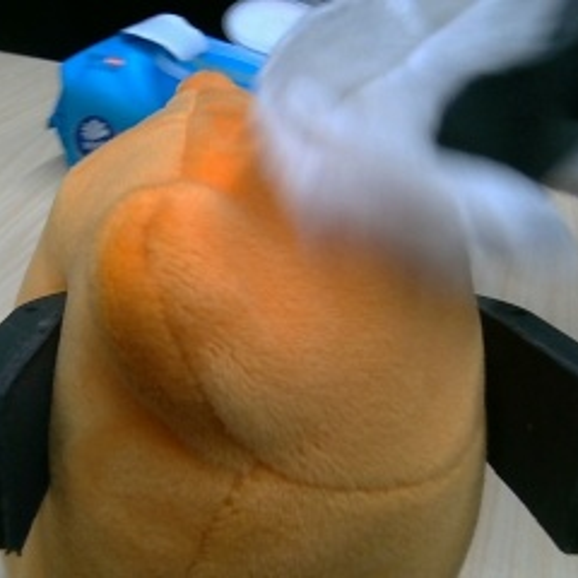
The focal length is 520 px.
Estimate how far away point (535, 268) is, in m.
0.277
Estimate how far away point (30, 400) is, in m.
0.073
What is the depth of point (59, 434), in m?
0.076
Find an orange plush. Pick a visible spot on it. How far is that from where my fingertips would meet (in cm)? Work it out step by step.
Where the fingertips would meet: pixel (263, 324), depth ≈ 11.4 cm
Orange plush: pixel (266, 437), depth ≈ 6.3 cm
Ahead = object depth - fingertip depth = 6.3 - 11.4 = -5.1 cm
Right of the fingertips ≈ -0.4 cm
Down from the fingertips ≈ 1.0 cm
Total distance = sqrt(ahead^2 + right^2 + down^2) = sqrt((-5.1)^2 + (-0.4)^2 + 1.0^2) = 5.2 cm
